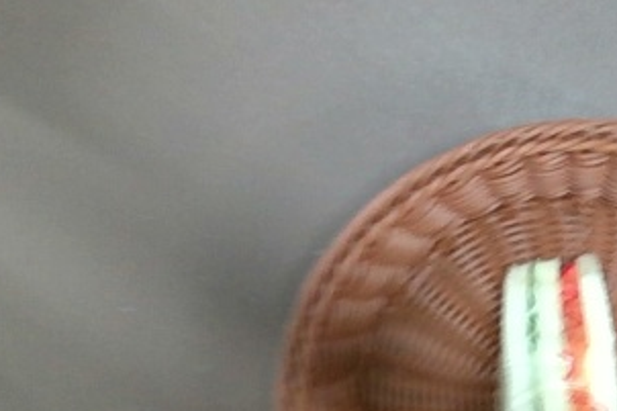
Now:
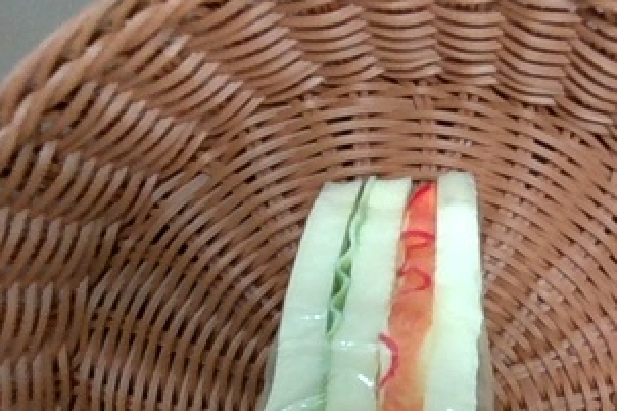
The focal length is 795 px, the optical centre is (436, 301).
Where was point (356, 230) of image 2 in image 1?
[535, 293]
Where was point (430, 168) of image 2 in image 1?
[566, 249]
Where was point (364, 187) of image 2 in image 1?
[534, 266]
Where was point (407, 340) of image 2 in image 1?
[576, 354]
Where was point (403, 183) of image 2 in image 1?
[555, 262]
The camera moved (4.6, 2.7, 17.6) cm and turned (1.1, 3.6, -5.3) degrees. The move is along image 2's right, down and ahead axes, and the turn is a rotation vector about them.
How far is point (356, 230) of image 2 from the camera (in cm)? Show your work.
Same point in image 1: (535, 293)
Lens distortion: small
With the camera's turn undone = (535, 293) rotated by (-1.1, -3.6, 5.3) degrees = (484, 315)
Shift in x = 484 - 356 = 128 px
Pixels from centre = 484 - 436 = 48 px
Depth = (focal length * move right - pixels from centre * move ahead) / shift = (795 * 4.6 - 48 * 17.6) / 128 = (3657 - 844.8) / 128 = 2812.2 / 128 = 22.0 cm
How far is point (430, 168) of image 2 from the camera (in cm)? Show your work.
Same point in image 1: (566, 249)
Lens distortion: small
With the camera's turn undone = (566, 249) rotated by (-1.1, -3.6, 5.3) degrees = (519, 274)
Shift in y = 274 - 168 = 106 px
Pixels from centre = 274 - 301 = -27 px
Depth = (focal length * move down - pixels from centre * move ahead) / shift = (795 * 2.7 - (-27) * 17.6) / 106 = (2146.5 - (-475.2)) / 106 = 2621.7 / 106 = 24.7 cm
